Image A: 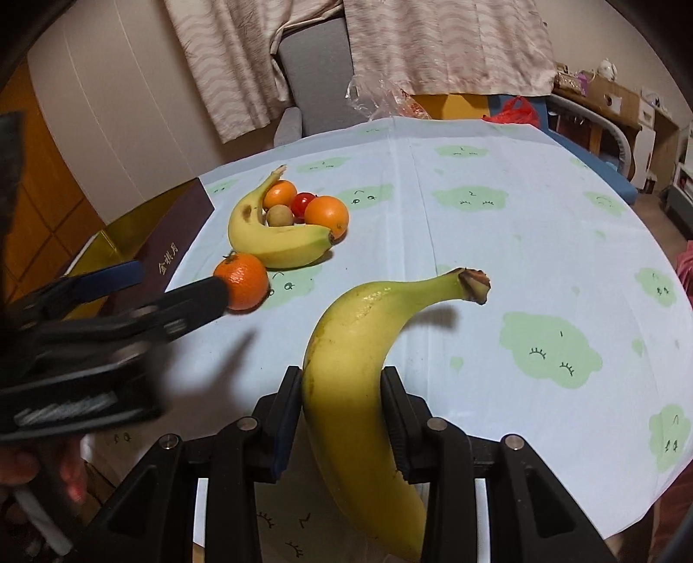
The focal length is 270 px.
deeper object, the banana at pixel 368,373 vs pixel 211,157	pixel 211,157
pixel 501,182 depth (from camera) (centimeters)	21.6
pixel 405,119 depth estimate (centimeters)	38.4
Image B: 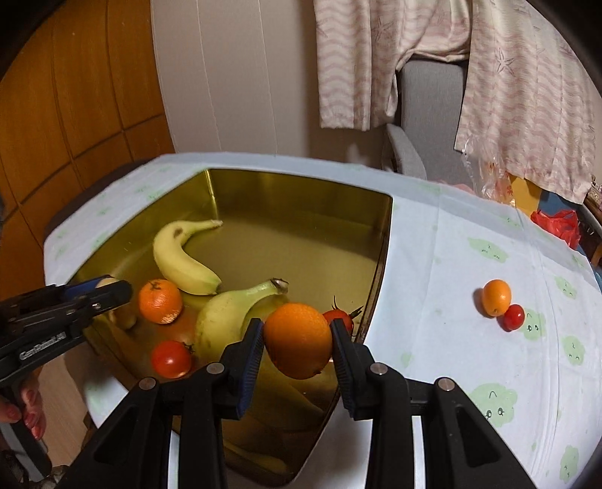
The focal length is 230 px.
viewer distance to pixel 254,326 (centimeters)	11.0
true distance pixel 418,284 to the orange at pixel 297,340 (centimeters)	16.2
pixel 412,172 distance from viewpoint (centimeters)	44.9
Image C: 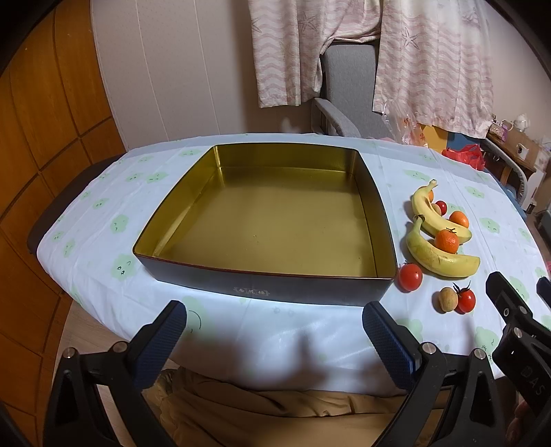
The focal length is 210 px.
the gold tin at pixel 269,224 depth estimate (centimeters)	28.8
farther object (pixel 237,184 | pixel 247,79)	pixel 247,79
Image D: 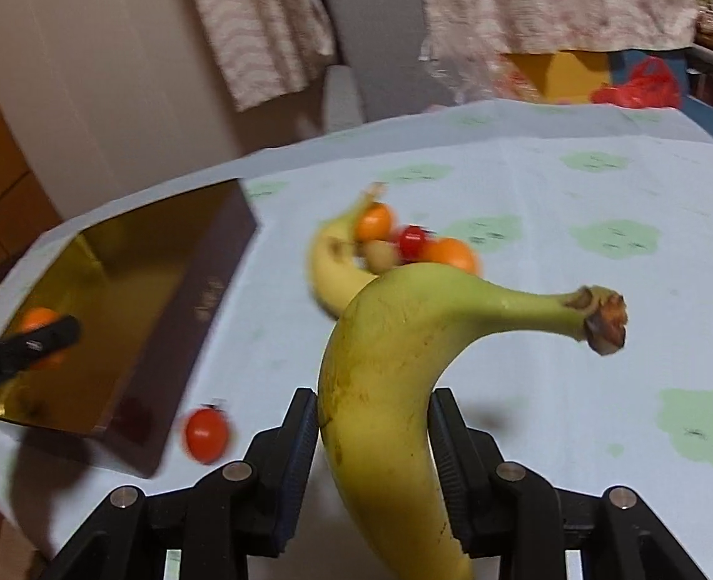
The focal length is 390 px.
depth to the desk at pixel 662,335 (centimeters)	16.9
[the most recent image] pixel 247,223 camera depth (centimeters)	35.0
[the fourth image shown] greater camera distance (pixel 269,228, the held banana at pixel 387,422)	pixel 269,228
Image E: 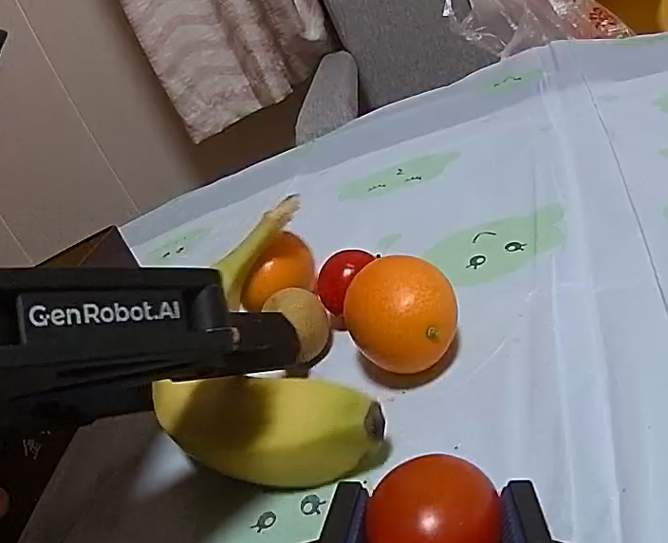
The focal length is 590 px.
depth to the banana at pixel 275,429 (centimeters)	14.9
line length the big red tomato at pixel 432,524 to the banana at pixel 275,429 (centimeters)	6.0
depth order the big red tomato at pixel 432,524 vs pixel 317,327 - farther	pixel 317,327
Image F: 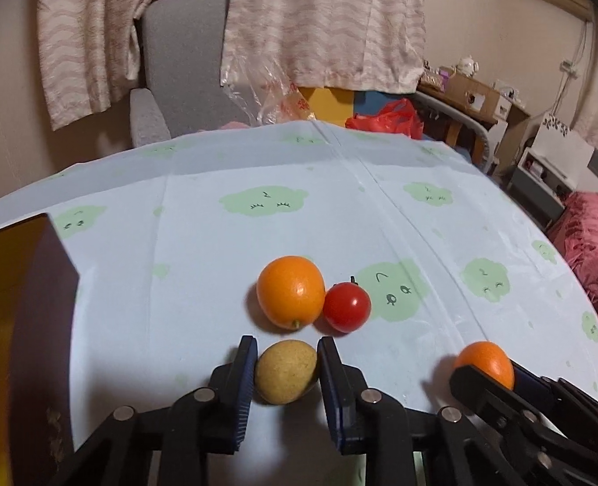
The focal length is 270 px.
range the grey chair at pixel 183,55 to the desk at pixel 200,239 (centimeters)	76.9
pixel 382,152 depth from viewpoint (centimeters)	33.7
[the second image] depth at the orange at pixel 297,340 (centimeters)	10.3
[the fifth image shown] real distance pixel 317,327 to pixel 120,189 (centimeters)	134.7
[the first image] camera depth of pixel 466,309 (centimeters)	14.2
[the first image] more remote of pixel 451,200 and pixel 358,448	pixel 451,200
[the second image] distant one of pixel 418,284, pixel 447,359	pixel 418,284
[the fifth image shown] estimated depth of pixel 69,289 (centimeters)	10.2
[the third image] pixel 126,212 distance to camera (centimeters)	35.0
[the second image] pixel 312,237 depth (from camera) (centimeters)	26.5
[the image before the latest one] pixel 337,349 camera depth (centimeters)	20.9
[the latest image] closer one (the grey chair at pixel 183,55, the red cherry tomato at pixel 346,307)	red cherry tomato
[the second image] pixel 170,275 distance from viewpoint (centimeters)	19.8
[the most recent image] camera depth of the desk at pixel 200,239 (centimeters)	18.0
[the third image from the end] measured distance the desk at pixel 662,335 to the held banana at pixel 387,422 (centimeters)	18.2
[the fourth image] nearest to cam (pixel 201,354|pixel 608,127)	pixel 201,354
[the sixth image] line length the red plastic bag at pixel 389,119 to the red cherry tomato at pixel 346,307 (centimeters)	76.6
